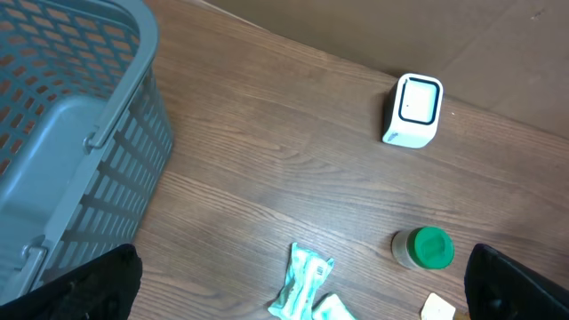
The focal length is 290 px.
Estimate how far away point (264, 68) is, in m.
0.624
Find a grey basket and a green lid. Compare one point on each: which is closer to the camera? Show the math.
Grey basket: pixel (98, 56), depth ≈ 40.7 cm
Green lid: pixel (429, 243), depth ≈ 45.3 cm
Depths: 40.7 < 45.3
Answer: grey basket
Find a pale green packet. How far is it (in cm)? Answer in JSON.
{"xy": [308, 270], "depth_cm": 47.6}
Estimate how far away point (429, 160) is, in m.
0.596
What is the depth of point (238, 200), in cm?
52.9
